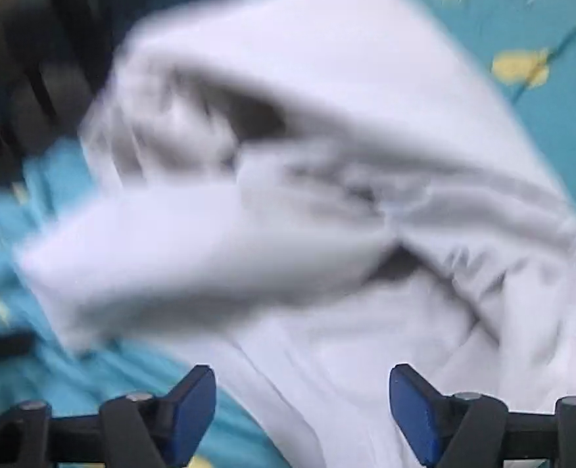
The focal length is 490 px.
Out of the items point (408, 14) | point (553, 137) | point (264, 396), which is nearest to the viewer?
point (264, 396)

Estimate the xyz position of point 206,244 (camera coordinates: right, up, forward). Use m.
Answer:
(-0.040, -0.005, 0.236)

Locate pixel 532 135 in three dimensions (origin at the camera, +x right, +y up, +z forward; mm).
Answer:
(198, 83, 357)

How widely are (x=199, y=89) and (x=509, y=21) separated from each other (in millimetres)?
440

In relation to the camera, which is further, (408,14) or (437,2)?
(437,2)

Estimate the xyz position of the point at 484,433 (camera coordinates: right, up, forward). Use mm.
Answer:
(34, -35, 76)

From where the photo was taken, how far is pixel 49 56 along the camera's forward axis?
1214 mm

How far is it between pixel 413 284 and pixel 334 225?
5.6 cm

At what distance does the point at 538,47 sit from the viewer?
0.451m

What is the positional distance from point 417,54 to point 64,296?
0.229 m

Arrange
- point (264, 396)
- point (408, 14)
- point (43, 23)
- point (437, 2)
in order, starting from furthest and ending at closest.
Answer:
point (43, 23) → point (437, 2) → point (408, 14) → point (264, 396)

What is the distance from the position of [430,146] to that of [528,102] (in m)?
0.240

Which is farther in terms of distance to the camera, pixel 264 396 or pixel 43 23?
pixel 43 23

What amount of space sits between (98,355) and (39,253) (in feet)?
0.225

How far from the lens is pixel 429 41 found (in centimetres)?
25.6

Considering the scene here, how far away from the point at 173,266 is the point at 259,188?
2.32 inches

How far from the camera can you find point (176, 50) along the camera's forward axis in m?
0.254

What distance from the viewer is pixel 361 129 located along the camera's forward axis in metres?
0.222

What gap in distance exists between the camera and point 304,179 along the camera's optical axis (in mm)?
249

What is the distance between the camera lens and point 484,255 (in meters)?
0.195

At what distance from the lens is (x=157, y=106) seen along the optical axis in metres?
0.261

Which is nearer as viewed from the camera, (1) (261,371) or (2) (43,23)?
(1) (261,371)

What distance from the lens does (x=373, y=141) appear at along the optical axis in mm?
224
